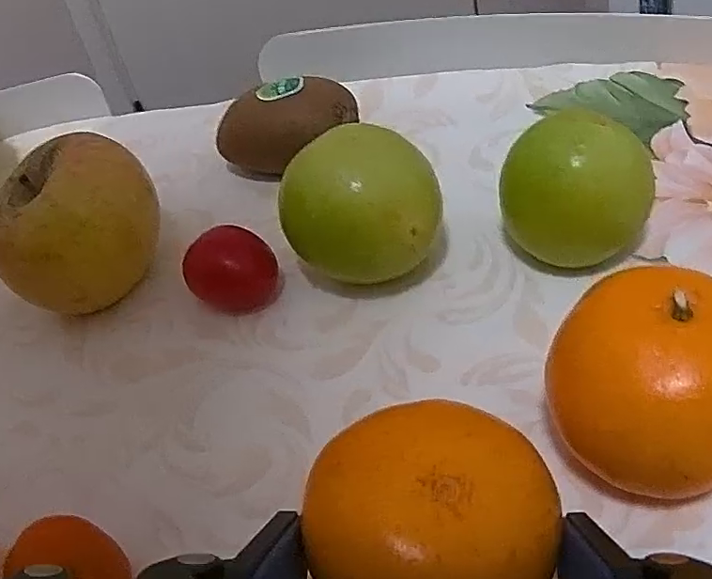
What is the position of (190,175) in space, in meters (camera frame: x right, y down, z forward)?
(-0.080, -0.056, 0.328)

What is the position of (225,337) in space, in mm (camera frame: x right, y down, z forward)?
(-46, 17, 245)

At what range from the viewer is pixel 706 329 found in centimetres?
14.5

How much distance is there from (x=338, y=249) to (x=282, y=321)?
36 mm

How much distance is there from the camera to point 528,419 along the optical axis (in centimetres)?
19.3

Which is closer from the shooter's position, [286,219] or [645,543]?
[645,543]

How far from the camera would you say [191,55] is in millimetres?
1365

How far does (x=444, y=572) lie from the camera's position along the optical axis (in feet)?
0.366

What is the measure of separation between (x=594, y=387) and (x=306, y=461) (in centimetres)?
8.9

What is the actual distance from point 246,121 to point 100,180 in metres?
0.076

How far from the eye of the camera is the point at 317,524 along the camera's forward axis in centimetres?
12.4

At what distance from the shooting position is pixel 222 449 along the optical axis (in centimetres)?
21.0

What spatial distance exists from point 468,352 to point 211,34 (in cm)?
126.6

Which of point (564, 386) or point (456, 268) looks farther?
point (456, 268)

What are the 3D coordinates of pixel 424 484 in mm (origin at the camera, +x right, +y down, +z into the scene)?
(12, 34, 119)

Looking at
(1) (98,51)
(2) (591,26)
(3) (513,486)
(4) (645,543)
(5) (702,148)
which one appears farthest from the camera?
(1) (98,51)

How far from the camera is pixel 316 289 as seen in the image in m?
0.251

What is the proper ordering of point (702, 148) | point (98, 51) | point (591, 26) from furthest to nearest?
point (98, 51) > point (591, 26) > point (702, 148)

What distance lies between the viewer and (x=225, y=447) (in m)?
0.211

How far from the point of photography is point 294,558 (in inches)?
4.85

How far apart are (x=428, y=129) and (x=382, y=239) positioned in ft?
0.352

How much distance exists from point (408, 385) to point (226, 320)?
7.6cm

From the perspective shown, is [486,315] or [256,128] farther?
[256,128]
